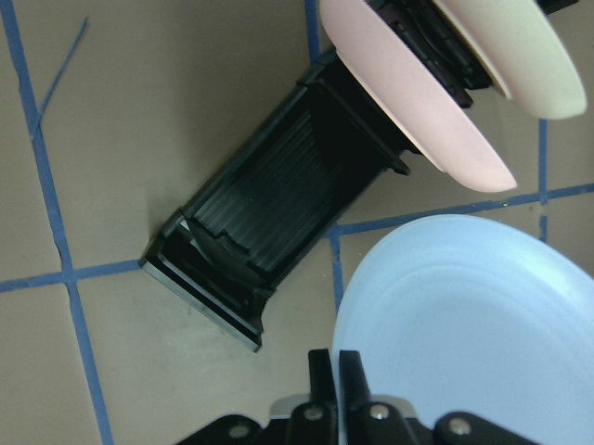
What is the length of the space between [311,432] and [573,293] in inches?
7.08

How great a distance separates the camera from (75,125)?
35.1cm

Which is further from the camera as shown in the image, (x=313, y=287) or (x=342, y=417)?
(x=313, y=287)

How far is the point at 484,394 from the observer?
221 mm

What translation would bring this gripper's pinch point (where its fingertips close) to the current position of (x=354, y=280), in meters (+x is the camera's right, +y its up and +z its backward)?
(0.012, 0.032, -0.036)

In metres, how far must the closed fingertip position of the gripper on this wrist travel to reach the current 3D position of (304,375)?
0.300

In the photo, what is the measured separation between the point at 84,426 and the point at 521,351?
382mm

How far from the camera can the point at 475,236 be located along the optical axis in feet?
0.715

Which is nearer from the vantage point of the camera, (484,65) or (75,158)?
(484,65)

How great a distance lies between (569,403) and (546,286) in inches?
2.54

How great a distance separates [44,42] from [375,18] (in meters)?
0.266

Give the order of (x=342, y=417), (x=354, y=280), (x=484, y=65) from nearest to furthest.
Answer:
(x=342, y=417) → (x=354, y=280) → (x=484, y=65)

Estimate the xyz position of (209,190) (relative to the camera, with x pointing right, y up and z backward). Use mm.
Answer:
(-79, 30, -376)

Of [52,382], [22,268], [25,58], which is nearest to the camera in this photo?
[25,58]

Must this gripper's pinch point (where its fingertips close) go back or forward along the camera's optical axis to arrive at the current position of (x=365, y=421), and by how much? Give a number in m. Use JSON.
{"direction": "back", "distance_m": 0.050}

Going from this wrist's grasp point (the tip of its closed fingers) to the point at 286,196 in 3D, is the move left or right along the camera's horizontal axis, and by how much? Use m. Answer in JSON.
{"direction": "left", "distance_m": 0.024}

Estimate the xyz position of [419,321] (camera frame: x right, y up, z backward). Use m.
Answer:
(0.060, -0.049, -0.217)

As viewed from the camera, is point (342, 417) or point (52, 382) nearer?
point (342, 417)

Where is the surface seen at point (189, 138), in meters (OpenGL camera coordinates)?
(-0.095, 0.074, -0.373)

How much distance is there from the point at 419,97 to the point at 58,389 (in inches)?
15.38

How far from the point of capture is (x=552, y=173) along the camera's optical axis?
466mm

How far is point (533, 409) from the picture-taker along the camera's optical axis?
22.4 cm

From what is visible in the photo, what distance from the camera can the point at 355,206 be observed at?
1.369ft

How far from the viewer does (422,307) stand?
21.8 centimetres

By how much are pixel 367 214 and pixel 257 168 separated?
4.67 inches

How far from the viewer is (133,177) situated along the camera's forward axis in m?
0.369

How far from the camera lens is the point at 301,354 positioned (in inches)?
17.24
